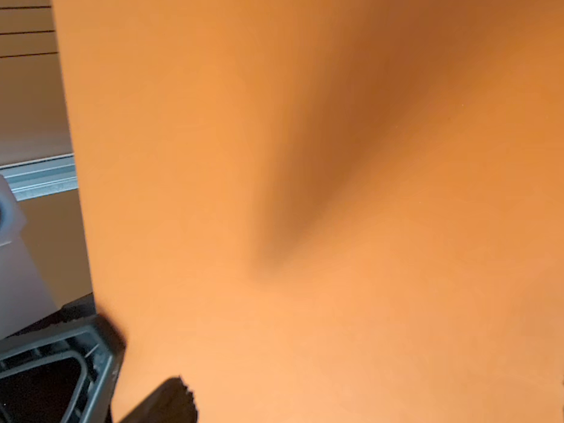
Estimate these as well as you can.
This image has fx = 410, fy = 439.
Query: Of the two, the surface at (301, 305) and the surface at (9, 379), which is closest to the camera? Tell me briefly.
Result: The surface at (301, 305) is the nearer one.
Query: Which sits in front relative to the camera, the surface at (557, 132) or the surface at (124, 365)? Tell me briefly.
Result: The surface at (557, 132) is nearer the lens.
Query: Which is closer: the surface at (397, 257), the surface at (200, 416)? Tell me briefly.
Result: The surface at (397, 257), by the look of it.
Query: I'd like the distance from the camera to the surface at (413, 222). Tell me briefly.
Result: It's roughly 0.100 m from the lens.
